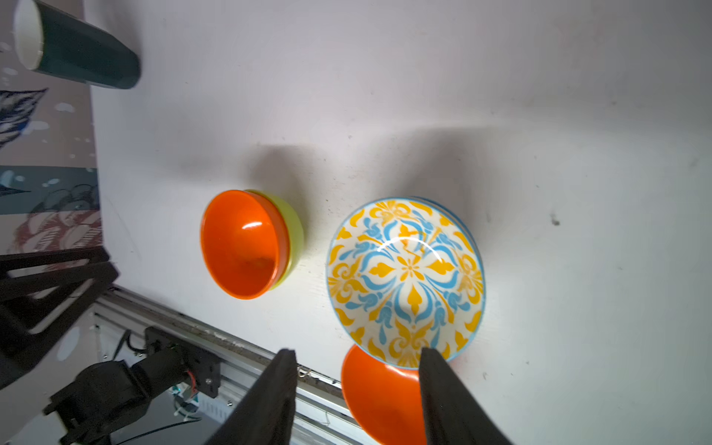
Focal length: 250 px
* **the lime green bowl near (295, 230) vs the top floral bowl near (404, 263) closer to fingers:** top floral bowl
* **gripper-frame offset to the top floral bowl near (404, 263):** right by 0.042 m, down by 0.047 m and forward by 0.126 m
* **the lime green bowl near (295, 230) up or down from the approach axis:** down
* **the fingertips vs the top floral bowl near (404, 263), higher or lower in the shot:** lower
